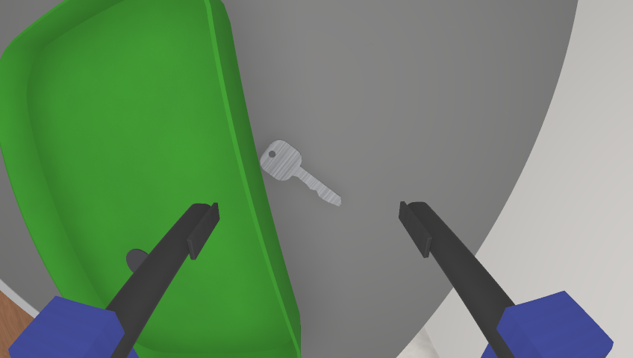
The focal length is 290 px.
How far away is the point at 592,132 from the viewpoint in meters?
0.33

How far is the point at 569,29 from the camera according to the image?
0.467 feet

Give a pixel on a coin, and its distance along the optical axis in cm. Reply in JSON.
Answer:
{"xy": [135, 258], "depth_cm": 17.6}

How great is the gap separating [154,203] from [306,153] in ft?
0.34

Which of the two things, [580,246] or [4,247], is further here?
[580,246]

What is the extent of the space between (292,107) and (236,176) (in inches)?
2.02

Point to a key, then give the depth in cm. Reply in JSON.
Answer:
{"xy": [291, 166], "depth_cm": 16.2}

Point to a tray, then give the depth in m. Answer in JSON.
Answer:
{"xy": [138, 162], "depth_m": 0.157}

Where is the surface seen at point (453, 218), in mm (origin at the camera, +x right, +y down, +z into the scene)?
(94, 28, 183)

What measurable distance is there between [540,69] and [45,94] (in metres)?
0.36

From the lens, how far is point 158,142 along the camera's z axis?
0.15 metres

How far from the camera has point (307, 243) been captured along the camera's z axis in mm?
182

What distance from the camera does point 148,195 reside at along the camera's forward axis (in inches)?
6.46

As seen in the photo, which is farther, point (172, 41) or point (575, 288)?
point (575, 288)

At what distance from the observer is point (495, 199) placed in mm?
181

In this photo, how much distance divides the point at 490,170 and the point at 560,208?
1.162 ft

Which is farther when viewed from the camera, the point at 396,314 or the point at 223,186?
the point at 396,314

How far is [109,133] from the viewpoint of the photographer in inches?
5.90

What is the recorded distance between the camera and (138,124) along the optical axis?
5.91 inches

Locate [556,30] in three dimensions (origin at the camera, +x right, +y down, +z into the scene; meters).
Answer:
(0.180, -0.111, 0.143)
